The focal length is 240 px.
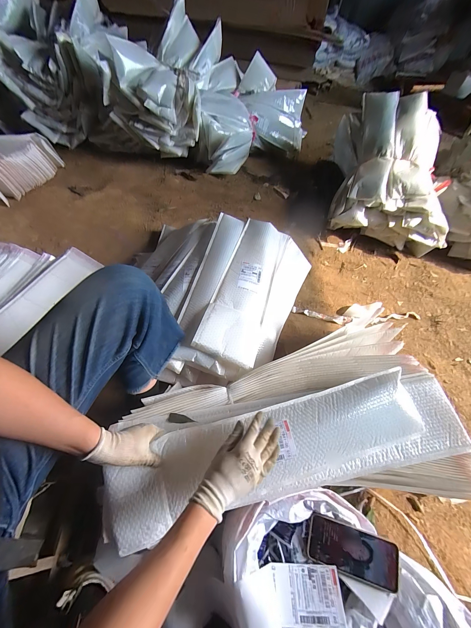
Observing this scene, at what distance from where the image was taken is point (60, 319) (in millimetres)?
390

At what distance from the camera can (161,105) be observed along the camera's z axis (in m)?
1.195

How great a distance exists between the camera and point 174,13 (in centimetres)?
122.8

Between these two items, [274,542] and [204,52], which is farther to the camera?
[204,52]

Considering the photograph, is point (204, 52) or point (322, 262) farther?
point (204, 52)

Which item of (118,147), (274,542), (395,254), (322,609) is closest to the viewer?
(322,609)

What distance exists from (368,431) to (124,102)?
175.3 cm

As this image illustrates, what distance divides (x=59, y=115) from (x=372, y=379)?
198.2cm

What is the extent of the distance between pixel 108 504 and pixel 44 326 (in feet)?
1.130

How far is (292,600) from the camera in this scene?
42.6cm

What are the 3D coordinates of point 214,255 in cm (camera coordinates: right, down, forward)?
(-7.4, -20.4, 82.8)

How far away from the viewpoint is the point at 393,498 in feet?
2.138

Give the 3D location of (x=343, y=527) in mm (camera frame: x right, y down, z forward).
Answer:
(218, 432, 482)

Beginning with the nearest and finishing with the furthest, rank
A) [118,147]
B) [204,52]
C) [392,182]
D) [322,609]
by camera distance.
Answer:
[322,609]
[392,182]
[204,52]
[118,147]

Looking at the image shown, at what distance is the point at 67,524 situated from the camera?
0.553 m

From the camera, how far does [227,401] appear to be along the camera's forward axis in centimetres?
58.2

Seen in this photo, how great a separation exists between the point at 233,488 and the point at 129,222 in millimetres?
1194

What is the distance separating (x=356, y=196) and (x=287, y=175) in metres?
0.487

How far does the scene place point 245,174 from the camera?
141.0 centimetres

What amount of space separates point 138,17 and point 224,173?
1.161m

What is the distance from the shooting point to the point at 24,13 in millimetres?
1386

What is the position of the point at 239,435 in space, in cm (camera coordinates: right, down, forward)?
(0.8, 22.6, 44.4)

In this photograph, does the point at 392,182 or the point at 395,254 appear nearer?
the point at 392,182
